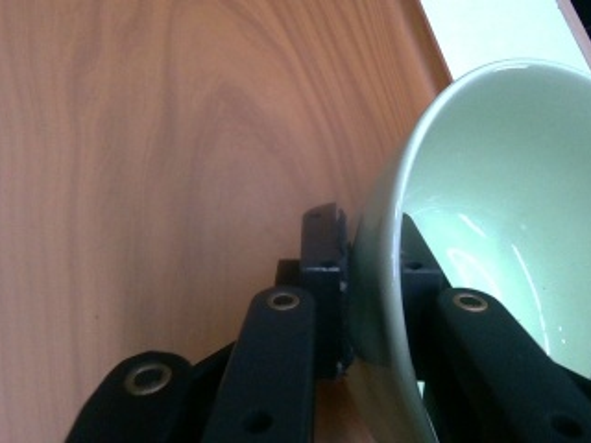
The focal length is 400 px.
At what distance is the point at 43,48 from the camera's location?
145 mm

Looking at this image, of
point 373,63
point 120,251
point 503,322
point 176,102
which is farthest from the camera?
point 373,63

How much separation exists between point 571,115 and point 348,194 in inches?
3.59

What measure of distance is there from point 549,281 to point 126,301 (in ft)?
0.50

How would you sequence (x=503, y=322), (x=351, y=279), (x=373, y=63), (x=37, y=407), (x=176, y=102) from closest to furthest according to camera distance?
(x=503, y=322)
(x=351, y=279)
(x=37, y=407)
(x=176, y=102)
(x=373, y=63)

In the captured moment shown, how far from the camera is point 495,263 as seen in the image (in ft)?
0.55

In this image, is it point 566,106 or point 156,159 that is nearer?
point 566,106

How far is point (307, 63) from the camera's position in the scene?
0.653 feet

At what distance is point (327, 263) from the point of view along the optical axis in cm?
8.1

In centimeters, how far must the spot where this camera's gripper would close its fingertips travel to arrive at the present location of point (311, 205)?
6.2

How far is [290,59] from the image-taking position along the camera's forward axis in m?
0.20

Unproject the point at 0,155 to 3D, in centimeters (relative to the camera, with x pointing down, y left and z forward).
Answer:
(-2.0, 9.2, 12.9)

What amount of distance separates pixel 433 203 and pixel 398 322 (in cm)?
10.7

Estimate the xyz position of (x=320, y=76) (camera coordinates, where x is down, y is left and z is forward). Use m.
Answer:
(-0.073, -0.013, 0.200)

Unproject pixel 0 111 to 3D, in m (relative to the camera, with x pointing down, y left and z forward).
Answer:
(-0.035, 0.095, 0.133)

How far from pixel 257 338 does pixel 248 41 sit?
0.529 ft

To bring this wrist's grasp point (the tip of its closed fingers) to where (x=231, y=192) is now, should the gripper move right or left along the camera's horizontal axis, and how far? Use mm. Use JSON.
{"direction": "left", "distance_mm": 39}

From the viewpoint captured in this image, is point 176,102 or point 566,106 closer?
point 566,106

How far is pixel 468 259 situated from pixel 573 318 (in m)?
0.04

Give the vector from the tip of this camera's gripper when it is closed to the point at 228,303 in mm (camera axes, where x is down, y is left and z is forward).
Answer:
(23, 38, 31)

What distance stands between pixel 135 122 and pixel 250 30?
0.08 m

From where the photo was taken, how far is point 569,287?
141 millimetres

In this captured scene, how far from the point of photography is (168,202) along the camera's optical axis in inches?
5.76

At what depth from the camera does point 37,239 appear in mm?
125

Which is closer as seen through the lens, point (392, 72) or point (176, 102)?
point (176, 102)

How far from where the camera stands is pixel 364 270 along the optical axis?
8.3 cm

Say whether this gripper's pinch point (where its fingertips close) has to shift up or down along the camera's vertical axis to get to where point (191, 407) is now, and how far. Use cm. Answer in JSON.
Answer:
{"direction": "down", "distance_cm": 2.0}
